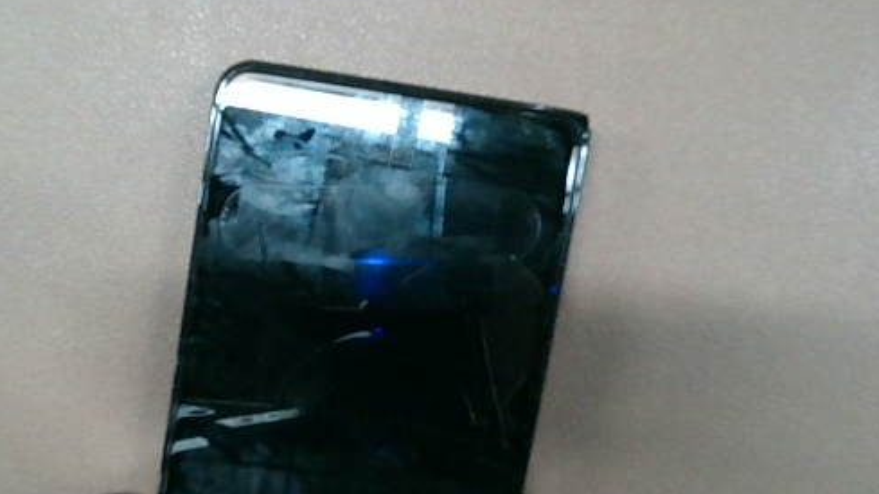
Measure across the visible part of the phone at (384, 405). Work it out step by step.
True size ≈ 7.2 cm
Edge pixels: (175, 376), (534, 427)
Size in pixels = sqrt((534 - 175)^2 + (427 - 376)^2) = 363 px
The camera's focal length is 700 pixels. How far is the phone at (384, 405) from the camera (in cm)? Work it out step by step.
Distance = focal length * true size / size in pixels = 700 * 7.2 / 363 = 13.9 cm
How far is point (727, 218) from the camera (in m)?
0.141
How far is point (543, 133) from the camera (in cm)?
13.1
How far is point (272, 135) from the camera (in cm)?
13.4
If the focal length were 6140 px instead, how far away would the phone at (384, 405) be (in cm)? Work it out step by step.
Distance = focal length * true size / size in pixels = 6140 * 7.2 / 363 = 121.8 cm
